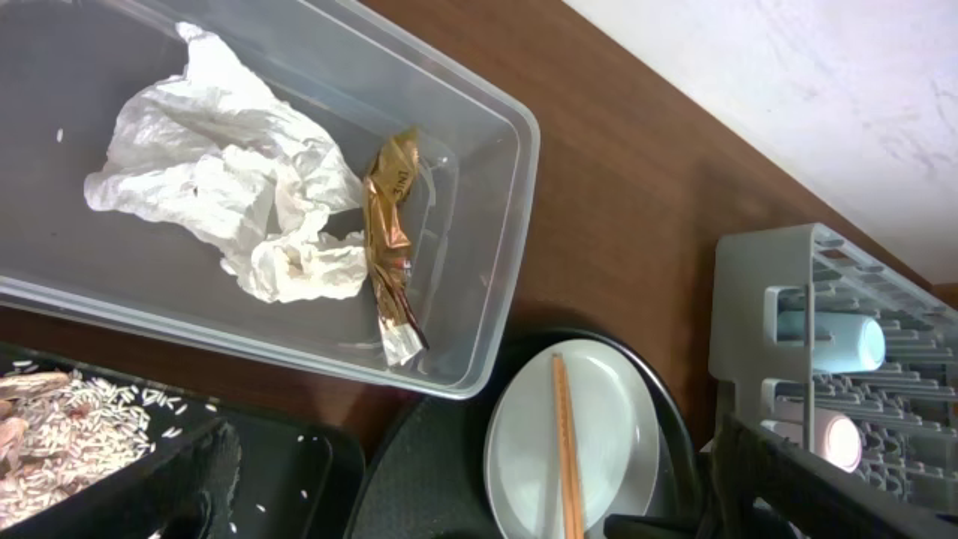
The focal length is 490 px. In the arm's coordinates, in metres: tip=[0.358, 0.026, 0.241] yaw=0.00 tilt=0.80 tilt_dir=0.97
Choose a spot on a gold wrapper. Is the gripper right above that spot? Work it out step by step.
Gold wrapper: pixel (394, 169)
Going straight down, the gripper lands at: (280, 380)
Offset right in the picture ≈ 0.056 m
Offset up in the picture ≈ 0.140 m
Picture right, in the arm's axes = (cos(yaw), sin(yaw)) = (cos(0.00), sin(0.00)) = (1.000, 0.000)
Picture up, in the arm's axes = (-sin(yaw), cos(yaw)) = (0.000, 1.000)
Move = offset right * picture right + offset up * picture up = 0.056 * (1.000, 0.000) + 0.140 * (0.000, 1.000) = (0.056, 0.140) m
Goal = tip + move = (0.358, 0.026) + (0.056, 0.140) = (0.414, 0.166) m
Distance to move = sqrt(0.056^2 + 0.140^2) = 0.151 m
Lined up (within 0.02 m)? 0.151 >= 0.02, so no
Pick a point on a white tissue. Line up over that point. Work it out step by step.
White tissue: pixel (217, 156)
Going straight down, the gripper lands at: (280, 380)
Offset right in the picture ≈ -0.049 m
Offset up in the picture ≈ 0.122 m
Picture right, in the arm's axes = (cos(yaw), sin(yaw)) = (cos(0.00), sin(0.00)) = (1.000, 0.000)
Picture up, in the arm's axes = (-sin(yaw), cos(yaw)) = (0.000, 1.000)
Move = offset right * picture right + offset up * picture up = -0.049 * (1.000, 0.000) + 0.122 * (0.000, 1.000) = (-0.049, 0.122) m
Goal = tip + move = (0.358, 0.026) + (-0.049, 0.122) = (0.309, 0.148) m
Distance to move = sqrt((-0.049)^2 + 0.122^2) = 0.131 m
Lined up already (within 0.02 m)? 0.131 >= 0.02, so no
